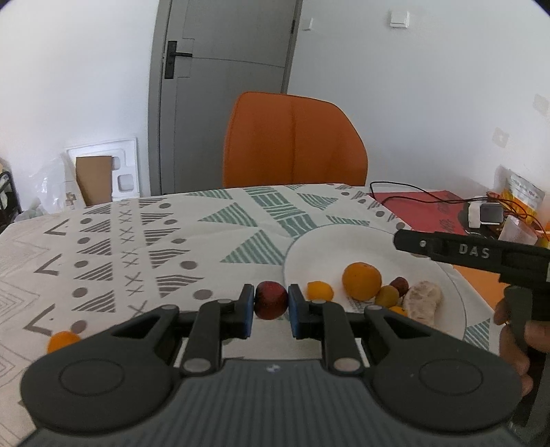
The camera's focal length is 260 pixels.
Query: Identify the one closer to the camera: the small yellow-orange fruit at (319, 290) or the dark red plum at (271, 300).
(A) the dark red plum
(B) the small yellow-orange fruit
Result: (A) the dark red plum
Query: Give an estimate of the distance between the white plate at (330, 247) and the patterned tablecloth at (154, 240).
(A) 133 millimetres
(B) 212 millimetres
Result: (B) 212 millimetres
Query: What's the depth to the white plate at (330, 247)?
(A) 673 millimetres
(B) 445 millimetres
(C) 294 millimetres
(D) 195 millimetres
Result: (C) 294 millimetres
